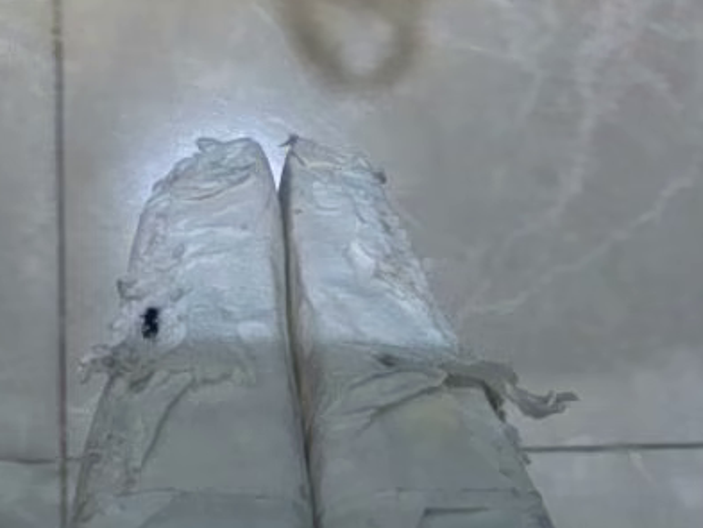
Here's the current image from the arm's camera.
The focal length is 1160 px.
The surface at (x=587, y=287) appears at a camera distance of 706 mm.
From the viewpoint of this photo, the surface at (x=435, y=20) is 713 mm away.
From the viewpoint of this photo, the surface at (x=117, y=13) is 690 mm away.
